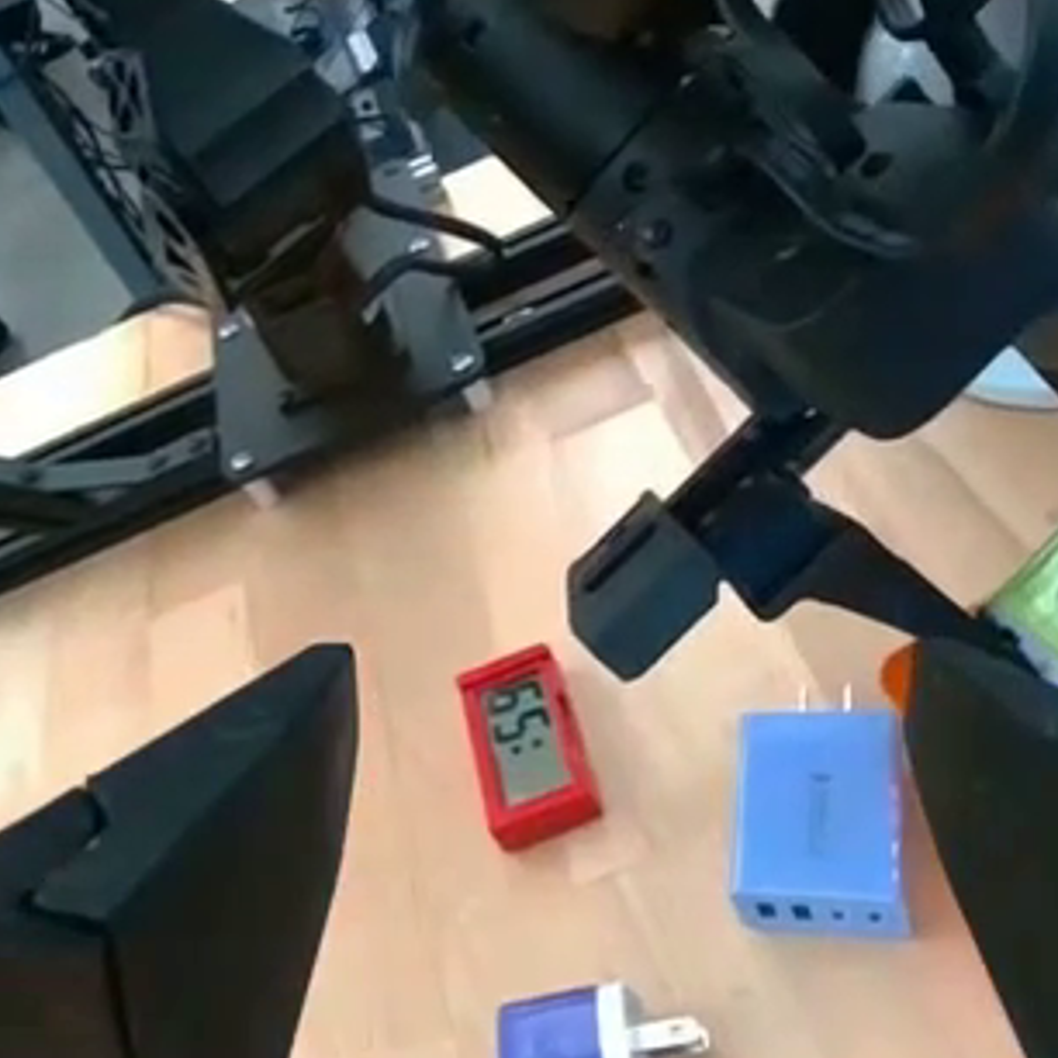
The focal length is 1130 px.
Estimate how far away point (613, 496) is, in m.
0.44
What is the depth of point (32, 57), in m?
1.58
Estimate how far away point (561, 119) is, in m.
0.22
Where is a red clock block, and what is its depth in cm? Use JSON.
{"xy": [516, 745], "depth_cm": 36.4}
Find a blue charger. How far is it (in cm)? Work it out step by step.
Pixel: (824, 821)
Opposite edges: (819, 710), (819, 931)
Size in the image = 931 - 710 = 221 px
True size ≈ 5.9 cm
Depth = focal length × true size / size in the image = 1130 × 5.9 / 221 = 30.2 cm
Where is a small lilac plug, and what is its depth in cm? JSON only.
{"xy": [596, 1056], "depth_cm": 27.7}
